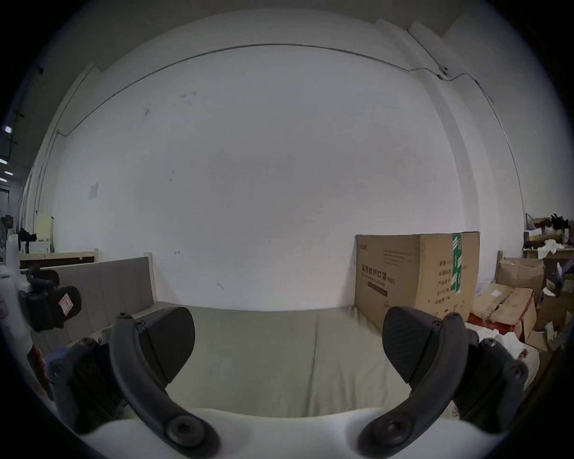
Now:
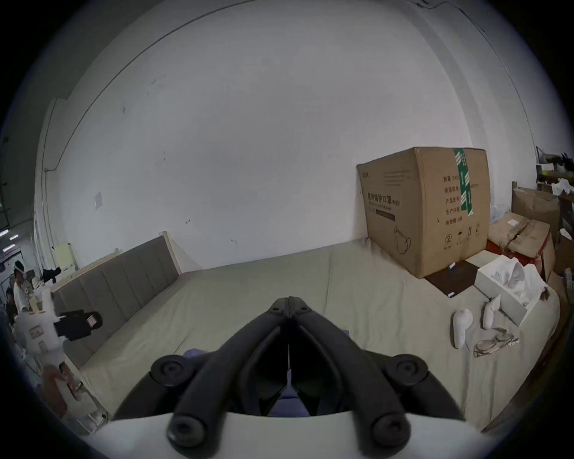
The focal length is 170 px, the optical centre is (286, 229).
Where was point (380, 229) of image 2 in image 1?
[369, 301]
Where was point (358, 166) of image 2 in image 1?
[357, 236]
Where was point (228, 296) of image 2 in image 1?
[207, 344]
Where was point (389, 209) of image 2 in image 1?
[383, 285]
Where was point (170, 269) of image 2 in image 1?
[147, 294]
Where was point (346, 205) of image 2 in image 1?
[338, 272]
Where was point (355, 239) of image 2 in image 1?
[342, 306]
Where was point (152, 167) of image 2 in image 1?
[156, 184]
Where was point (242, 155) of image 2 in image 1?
[249, 203]
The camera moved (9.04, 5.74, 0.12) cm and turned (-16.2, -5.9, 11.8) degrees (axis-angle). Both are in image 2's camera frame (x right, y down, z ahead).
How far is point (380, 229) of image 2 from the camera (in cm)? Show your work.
In image 1: (369, 301)
Lens distortion: too large to triangulate
Depth ~ 87.5 cm
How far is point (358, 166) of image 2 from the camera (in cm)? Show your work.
In image 1: (357, 236)
Lens distortion: too large to triangulate
Depth ~ 99.9 cm
